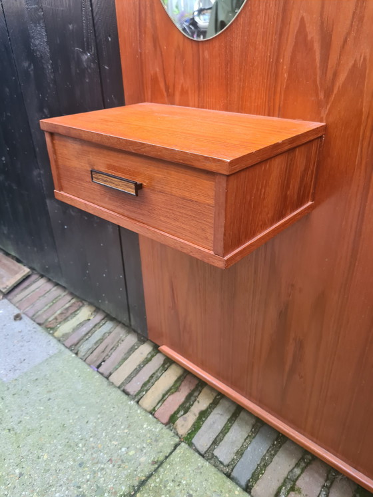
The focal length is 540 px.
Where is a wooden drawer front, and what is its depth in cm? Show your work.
Pixel: (155, 197)
Endpoints: (54, 153), (212, 217)
Span in pixels = √((212 - 54)² + (217 - 153)²) = 170 px
True span ≈ 27.6 cm
Distance from the camera = focal length × true span / span in pixels = 540 × 27.6 / 170 = 87.7 cm
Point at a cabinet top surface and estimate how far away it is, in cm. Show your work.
Pixel: (188, 134)
Endpoints: (40, 124), (320, 134)
Span in pixels = √((320 - 40)² + (134 - 124)²) = 280 px
True span ≈ 45.1 cm
Distance from the camera = focal length × true span / span in pixels = 540 × 45.1 / 280 = 87.0 cm
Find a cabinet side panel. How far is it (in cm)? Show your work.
Pixel: (268, 194)
Endpoints: (224, 236), (318, 141)
Span in pixels = √((318 - 224)² + (236 - 141)²) = 134 px
True span ≈ 20.8 cm
Distance from the camera = focal length × true span / span in pixels = 540 × 20.8 / 134 = 83.8 cm
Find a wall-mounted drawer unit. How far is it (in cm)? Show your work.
Pixel: (186, 173)
Endpoints: (50, 157), (312, 189)
Span in pixels = √((312 - 50)² + (189 - 157)²) = 264 px
True span ≈ 42.2 cm
Distance from the camera = focal length × true span / span in pixels = 540 × 42.2 / 264 = 86.3 cm
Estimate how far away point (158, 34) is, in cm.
105.1
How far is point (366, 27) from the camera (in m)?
0.820
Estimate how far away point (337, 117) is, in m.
0.891
